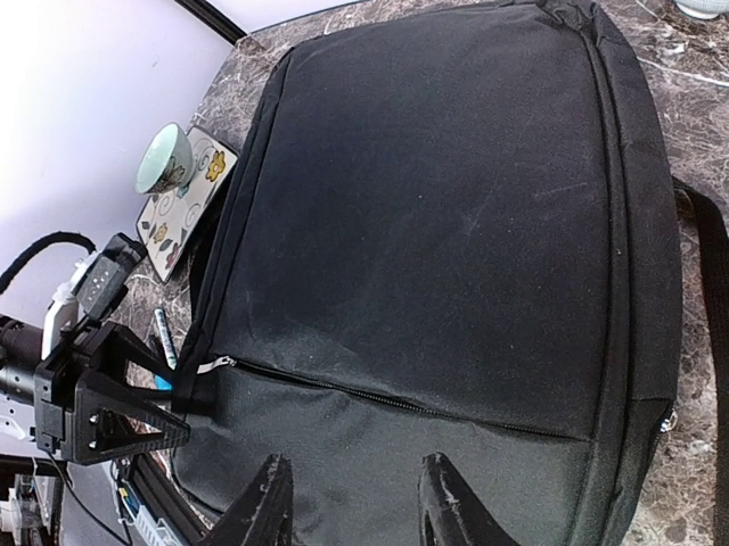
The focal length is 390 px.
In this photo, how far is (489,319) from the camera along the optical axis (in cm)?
16.6

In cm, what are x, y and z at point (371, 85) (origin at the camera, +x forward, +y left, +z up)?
(24.3, -1.2, 12.7)

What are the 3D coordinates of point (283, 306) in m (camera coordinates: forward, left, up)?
(0.237, 0.044, -0.020)

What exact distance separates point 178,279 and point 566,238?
0.488 meters

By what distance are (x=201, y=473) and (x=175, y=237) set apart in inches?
14.50

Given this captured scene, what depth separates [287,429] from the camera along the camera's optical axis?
0.762ft

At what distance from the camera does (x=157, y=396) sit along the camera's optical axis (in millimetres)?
265

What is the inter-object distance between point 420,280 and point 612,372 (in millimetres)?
100

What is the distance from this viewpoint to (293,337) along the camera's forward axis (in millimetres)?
224

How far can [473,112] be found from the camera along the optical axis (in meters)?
0.199

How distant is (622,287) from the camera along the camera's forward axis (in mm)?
144

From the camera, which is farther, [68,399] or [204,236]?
[204,236]

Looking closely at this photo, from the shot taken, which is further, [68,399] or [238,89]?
[238,89]

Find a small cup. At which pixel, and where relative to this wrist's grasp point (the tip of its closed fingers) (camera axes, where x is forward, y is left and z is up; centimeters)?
(165, 157), offset (40.8, 27.1, 21.9)

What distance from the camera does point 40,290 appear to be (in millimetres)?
553

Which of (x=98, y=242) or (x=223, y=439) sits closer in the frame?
(x=223, y=439)

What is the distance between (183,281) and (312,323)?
350mm

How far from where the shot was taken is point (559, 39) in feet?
0.627
